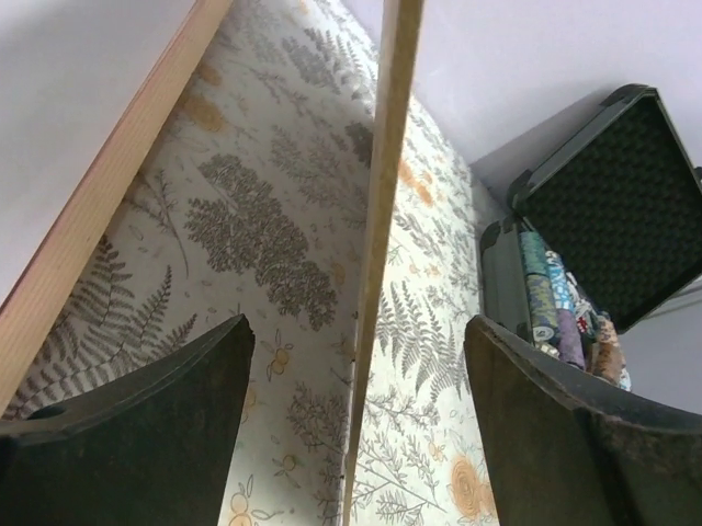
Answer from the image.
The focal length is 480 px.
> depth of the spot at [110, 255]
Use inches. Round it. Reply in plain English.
About 9 in from the camera.
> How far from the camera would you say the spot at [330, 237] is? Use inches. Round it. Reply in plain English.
Close to 14 in.
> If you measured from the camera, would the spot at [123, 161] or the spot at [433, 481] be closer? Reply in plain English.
The spot at [123, 161] is the nearer one.
